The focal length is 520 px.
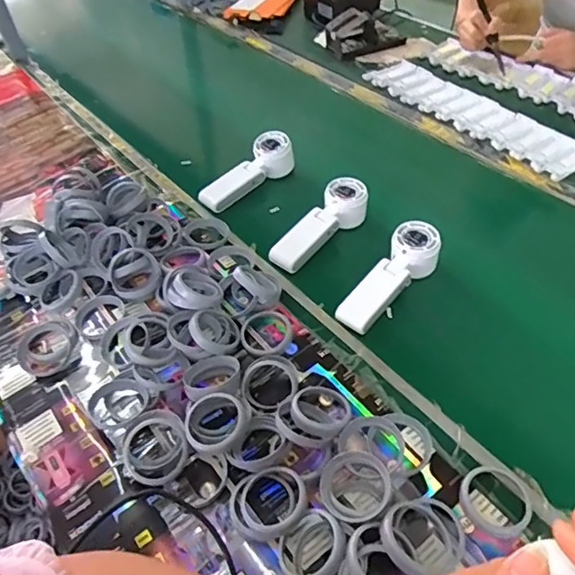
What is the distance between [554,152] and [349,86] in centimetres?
40.6

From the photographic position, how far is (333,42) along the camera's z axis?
106.3 centimetres

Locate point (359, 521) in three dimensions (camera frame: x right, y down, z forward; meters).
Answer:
(0.060, 0.193, 0.433)

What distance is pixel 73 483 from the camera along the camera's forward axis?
50.4cm

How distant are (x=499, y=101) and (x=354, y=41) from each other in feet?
1.100

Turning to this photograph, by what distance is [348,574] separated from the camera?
41.2cm

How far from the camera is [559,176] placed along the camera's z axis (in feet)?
2.538

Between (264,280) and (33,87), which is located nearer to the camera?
(264,280)

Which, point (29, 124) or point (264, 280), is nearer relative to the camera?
point (264, 280)

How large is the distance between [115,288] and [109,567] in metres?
0.382

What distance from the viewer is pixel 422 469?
0.483 metres

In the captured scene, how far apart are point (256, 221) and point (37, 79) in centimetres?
72.4

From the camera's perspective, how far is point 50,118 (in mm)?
1021

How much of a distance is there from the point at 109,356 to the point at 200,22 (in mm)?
1060

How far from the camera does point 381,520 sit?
43.2cm

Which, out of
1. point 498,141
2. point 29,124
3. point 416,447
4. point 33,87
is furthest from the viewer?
point 33,87

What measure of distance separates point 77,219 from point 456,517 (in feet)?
1.934

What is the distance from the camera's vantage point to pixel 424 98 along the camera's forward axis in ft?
3.101

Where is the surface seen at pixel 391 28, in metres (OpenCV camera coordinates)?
(0.231, -0.575, 1.156)

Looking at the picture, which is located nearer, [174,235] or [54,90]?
[174,235]

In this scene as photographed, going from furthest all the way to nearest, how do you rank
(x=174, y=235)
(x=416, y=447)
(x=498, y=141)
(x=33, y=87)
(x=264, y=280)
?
1. (x=33, y=87)
2. (x=498, y=141)
3. (x=174, y=235)
4. (x=264, y=280)
5. (x=416, y=447)

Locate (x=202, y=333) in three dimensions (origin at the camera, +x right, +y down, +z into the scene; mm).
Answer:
(-95, 52, 593)

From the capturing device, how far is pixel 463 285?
1.093 metres
